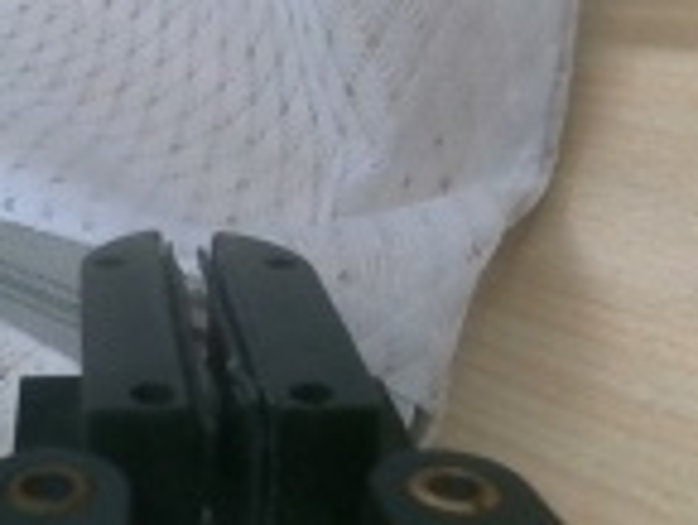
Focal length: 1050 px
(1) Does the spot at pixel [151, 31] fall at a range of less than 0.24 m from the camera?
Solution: yep
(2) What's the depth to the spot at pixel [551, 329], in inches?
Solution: 6.2 in
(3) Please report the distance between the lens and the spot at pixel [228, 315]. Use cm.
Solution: 9.2 cm
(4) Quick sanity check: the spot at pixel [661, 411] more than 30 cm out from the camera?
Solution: nope
